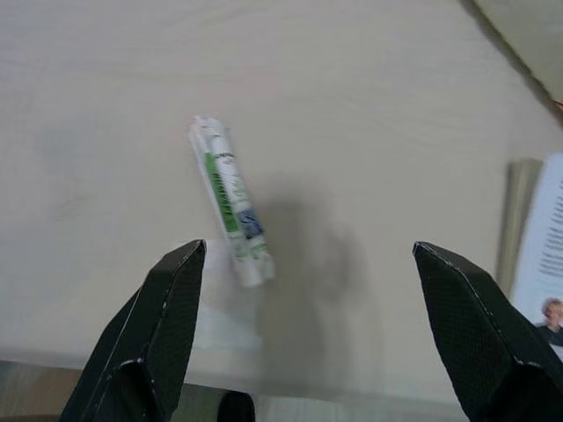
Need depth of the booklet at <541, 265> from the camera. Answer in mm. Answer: Somewhere near 252 millimeters.
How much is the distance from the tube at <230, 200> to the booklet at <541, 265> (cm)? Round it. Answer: 23 centimeters or so.
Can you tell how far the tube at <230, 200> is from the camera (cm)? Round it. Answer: Its depth is about 27 centimeters.
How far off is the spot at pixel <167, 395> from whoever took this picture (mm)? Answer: About 73 millimeters from the camera.
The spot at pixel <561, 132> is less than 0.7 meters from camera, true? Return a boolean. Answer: True
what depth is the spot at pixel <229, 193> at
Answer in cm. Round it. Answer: Depth: 27 centimeters.
